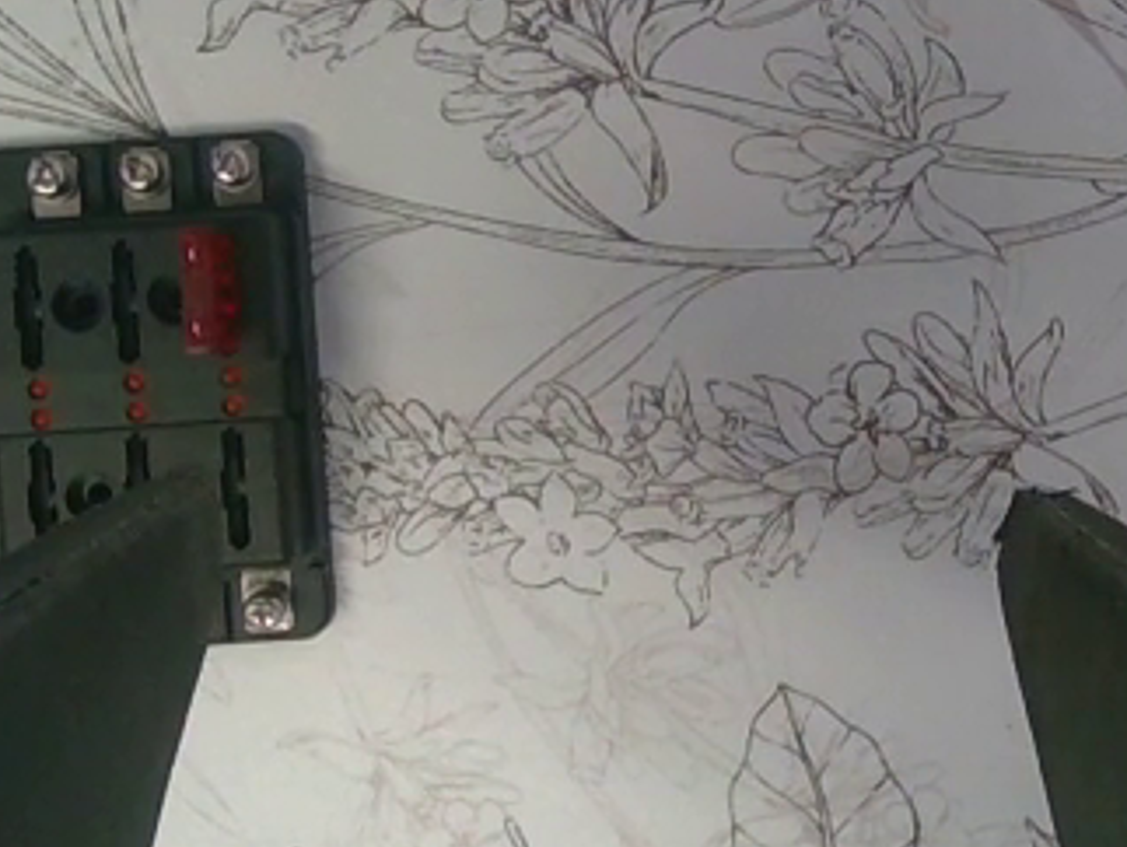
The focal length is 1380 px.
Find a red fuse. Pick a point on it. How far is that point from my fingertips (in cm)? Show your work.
Where the fingertips would meet: at (577, 521), depth ≈ 14.9 cm
Red fuse: at (211, 257), depth ≈ 20.7 cm
Ahead = object depth − fingertip depth = 20.7 − 14.9 = 5.8 cm
Right of the fingertips ≈ -5.8 cm
Down from the fingertips ≈ -3.3 cm
Distance = √(ahead² + right² + down²) = √(5.8² + (-5.8)² + (-3.3)²) = 8.8 cm
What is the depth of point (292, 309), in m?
0.222
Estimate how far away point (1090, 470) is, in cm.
23.9
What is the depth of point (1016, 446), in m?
0.238
